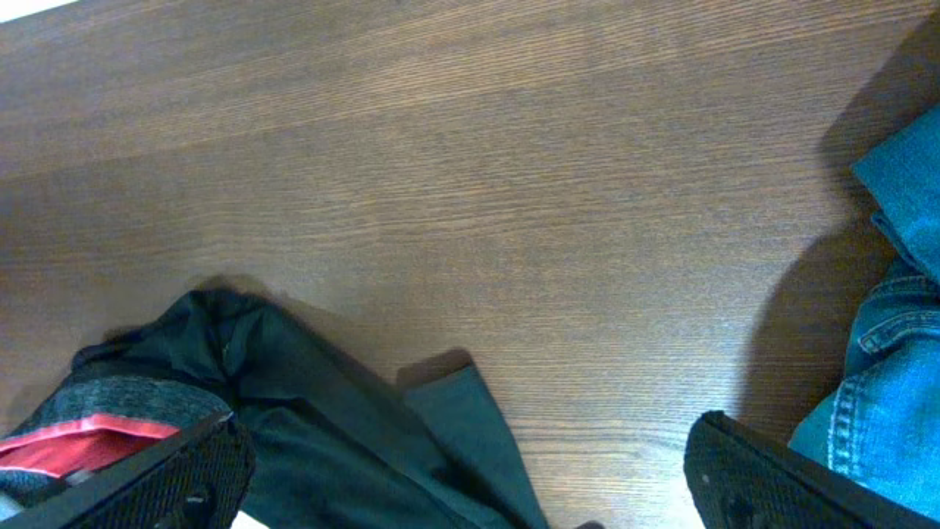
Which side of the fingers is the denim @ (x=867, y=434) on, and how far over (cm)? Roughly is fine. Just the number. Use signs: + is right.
21

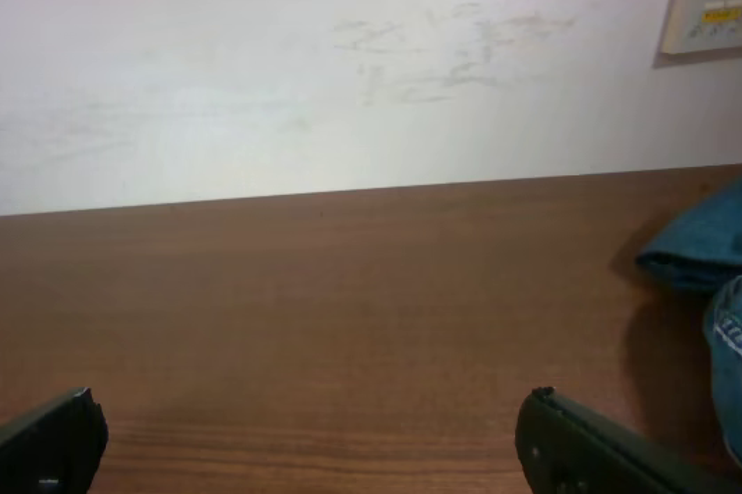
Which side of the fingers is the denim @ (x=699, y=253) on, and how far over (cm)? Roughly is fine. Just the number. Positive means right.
29

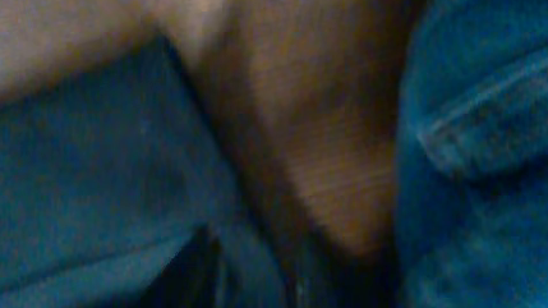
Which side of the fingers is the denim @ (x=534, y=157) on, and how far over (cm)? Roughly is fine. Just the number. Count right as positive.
5

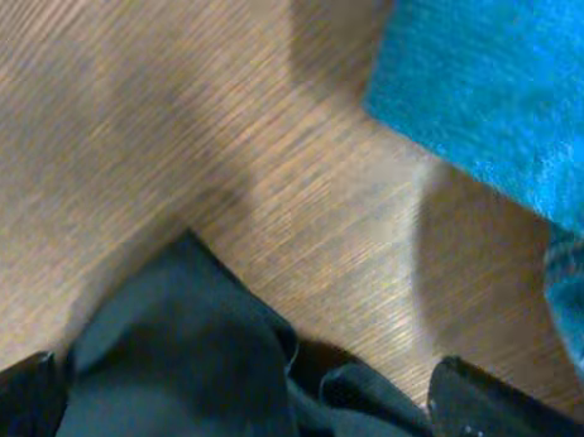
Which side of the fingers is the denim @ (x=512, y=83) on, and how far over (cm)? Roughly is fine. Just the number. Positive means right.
6

